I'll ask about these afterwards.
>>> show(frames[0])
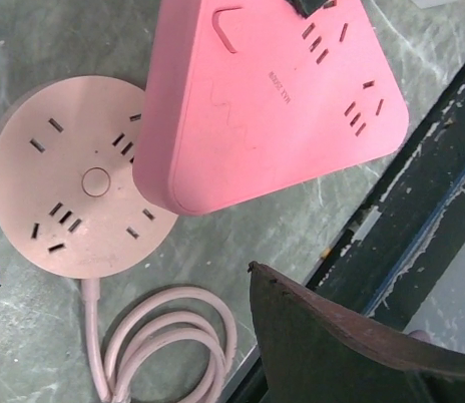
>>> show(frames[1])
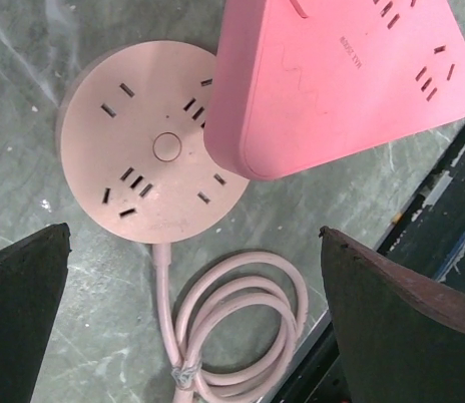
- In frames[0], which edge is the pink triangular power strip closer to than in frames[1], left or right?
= left
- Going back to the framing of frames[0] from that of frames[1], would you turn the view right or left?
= right
